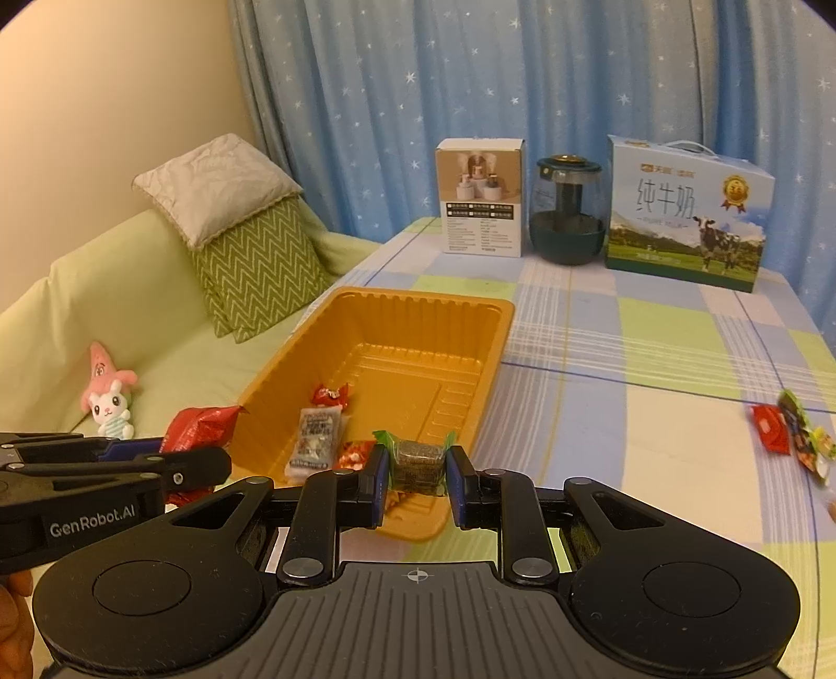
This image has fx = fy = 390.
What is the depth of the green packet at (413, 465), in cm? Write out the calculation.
Physical span ~ 1.9 cm
Endpoints: (413, 493), (414, 441)
Apparent span = sqrt((414 - 413)**2 + (493 - 441)**2) = 52 px
Depth = focal length * physical span / apparent span = 390 * 1.9 / 52 = 14.2 cm
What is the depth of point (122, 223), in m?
0.981
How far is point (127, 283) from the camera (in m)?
0.945
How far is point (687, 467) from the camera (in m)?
0.279
